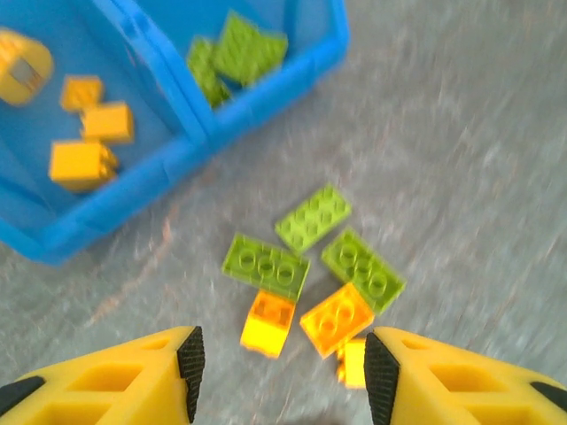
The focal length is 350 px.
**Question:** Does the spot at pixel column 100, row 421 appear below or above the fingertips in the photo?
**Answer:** Below

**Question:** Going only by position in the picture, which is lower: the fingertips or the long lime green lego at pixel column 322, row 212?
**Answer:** The fingertips

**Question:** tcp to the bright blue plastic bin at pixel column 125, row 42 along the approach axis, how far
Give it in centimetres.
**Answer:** 19.1 centimetres

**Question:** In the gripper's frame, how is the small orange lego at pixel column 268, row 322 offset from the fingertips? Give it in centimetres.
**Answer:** Left: 1.1 centimetres; down: 11.4 centimetres; forward: 12.8 centimetres

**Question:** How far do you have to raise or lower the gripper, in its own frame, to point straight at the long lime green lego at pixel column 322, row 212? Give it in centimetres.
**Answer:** Down: 5.9 centimetres

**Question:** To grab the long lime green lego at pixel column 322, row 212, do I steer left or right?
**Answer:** Right

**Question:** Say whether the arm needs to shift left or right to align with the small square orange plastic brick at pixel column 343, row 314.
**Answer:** Right

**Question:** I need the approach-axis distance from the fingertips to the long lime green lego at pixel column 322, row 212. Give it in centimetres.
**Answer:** 20.3 centimetres

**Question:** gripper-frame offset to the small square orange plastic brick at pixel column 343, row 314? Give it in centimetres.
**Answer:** Right: 4.6 centimetres; down: 11.4 centimetres; forward: 13.8 centimetres

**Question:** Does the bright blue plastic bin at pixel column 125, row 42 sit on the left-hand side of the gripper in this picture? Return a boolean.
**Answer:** True

